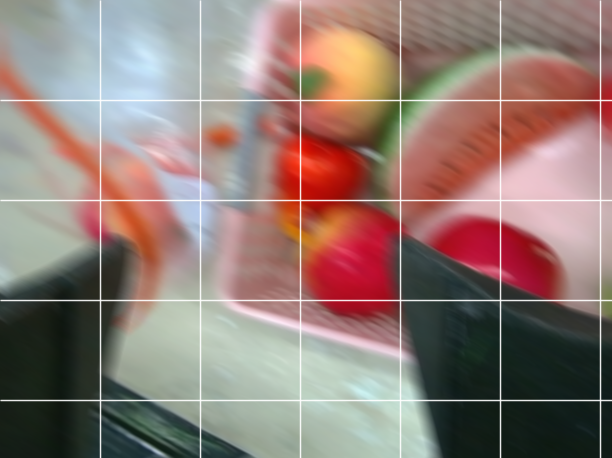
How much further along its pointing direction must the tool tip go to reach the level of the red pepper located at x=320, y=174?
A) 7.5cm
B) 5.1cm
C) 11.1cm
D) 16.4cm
C) 11.1cm
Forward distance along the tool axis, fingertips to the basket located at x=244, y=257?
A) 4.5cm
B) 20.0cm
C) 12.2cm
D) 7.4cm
D) 7.4cm
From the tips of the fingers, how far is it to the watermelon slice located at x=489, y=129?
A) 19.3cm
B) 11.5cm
A) 19.3cm
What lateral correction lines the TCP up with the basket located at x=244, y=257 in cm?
1.1cm to the left
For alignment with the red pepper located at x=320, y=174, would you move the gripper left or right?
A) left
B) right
B) right
